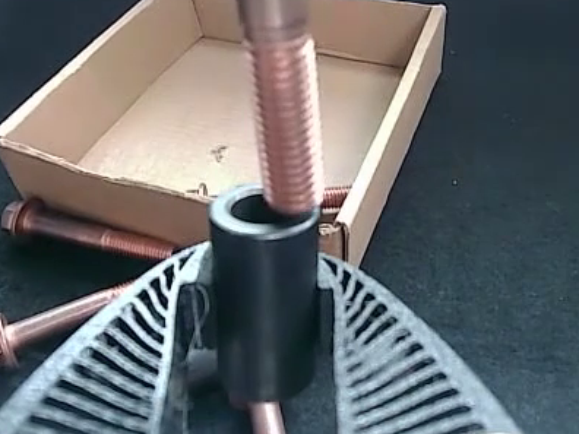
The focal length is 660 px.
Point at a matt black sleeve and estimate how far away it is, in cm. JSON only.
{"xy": [262, 282], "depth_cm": 11.5}
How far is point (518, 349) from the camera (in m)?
0.25
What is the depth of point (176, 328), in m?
0.11
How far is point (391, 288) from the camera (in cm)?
27.5
